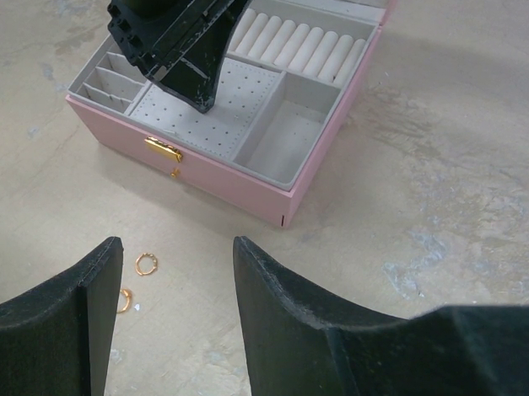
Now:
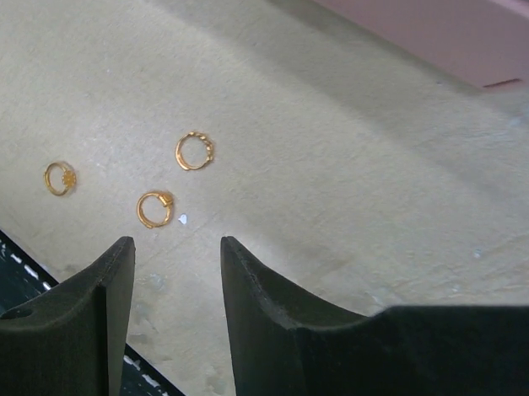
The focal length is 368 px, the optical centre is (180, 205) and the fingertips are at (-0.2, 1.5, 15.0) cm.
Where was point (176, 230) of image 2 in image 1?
[132, 315]
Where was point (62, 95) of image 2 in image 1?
[69, 235]
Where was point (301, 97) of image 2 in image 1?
[202, 234]
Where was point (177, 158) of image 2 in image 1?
[136, 268]
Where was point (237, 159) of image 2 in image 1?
[170, 267]
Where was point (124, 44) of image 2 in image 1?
[111, 209]
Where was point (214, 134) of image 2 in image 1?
[158, 254]
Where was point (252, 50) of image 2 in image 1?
[178, 212]
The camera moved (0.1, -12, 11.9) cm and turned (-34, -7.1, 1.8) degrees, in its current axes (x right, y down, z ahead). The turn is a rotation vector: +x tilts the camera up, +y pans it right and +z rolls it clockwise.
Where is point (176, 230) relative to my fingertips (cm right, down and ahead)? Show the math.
In image 1: (132, 315)
Lens distortion: small
With the camera's turn undone = (132, 315) rotated by (34, 7.1, -1.8) degrees = (179, 90)
Shift in y = 90 − 230 = -140 px
Pixels from centre = 90 − 205 = -115 px
Depth = (focal length × move down − pixels from centre × move ahead) ÷ shift = (368 × (-12) − (-115) × 11.9) ÷ (-140) = (-4416 − (-1368.5)) ÷ (-140) = -3047.5 ÷ (-140) = 21.8 cm
Right of the camera = (x − centre x) × depth ÷ focal length = (176 − 180) × 21.8 ÷ 368 = -0.2 cm
Down from the camera = (y − centre y) × depth ÷ focal length = (230 − 205) × 21.8 ÷ 368 = 1.5 cm
From the fingertips = (right, down, depth) − fingertips = (-0.2, 1.5, 21.8) − (-0.2, 1.5, 15.0) = (0.0, 0.0, 6.8) cm
Between the fingers? no
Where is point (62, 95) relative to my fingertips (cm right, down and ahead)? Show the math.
In image 1: (69, 235)
Lens distortion: small
With the camera's turn undone = (69, 235) rotated by (34, 7.1, -1.8) degrees = (104, 4)
Shift in y = 4 − 95 = -91 px
Pixels from centre = 4 − 205 = -201 px
Depth = (focal length × move down − pixels from centre × move ahead) ÷ shift = (368 × (-12) − (-201) × 11.9) ÷ (-91) = (-4416 − (-2391.9)) ÷ (-91) = -2024.1 ÷ (-91) = 22.2 cm
Right of the camera = (x − centre x) × depth ÷ focal length = (62 − 180) × 22.2 ÷ 368 = -7.1 cm
Down from the camera = (y − centre y) × depth ÷ focal length = (95 − 205) × 22.2 ÷ 368 = -6.6 cm
From the fingertips = (right, down, depth) − fingertips = (-7.1, -6.6, 22.2) − (-0.2, 1.5, 15.0) = (-6.9, -8.1, 7.2) cm
Between the fingers? no
